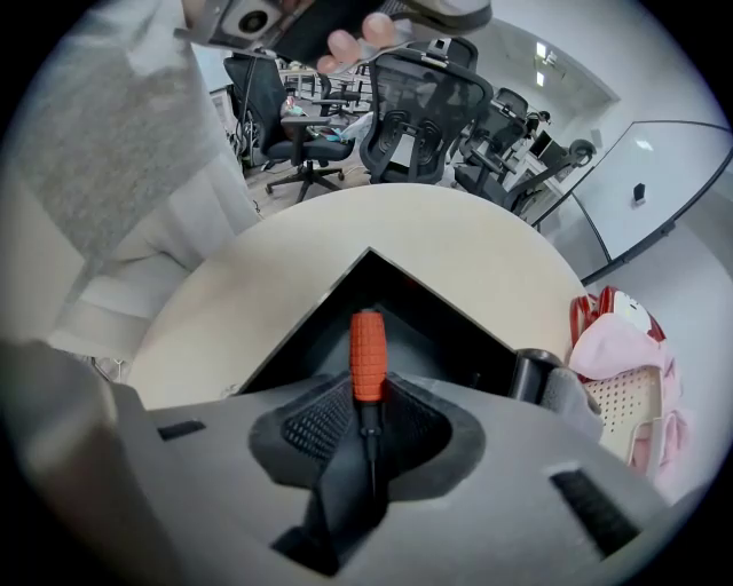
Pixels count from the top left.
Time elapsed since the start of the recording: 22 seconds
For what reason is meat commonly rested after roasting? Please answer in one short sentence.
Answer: Resting helps the meat retain its juices when it is carved.
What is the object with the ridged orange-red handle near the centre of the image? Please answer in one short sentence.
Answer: It is a screwdriver.
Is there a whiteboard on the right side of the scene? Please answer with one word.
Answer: Yes
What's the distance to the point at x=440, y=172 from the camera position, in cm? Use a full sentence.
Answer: The point at x=440, y=172 has a depth from the camera of 79.0 cm.
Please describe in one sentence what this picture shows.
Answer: The picture shows a wide-angle view from a gripper holding a tool over a pale round table, with office chairs and a whiteboard in the background.
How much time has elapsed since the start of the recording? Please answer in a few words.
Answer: 22 seconds
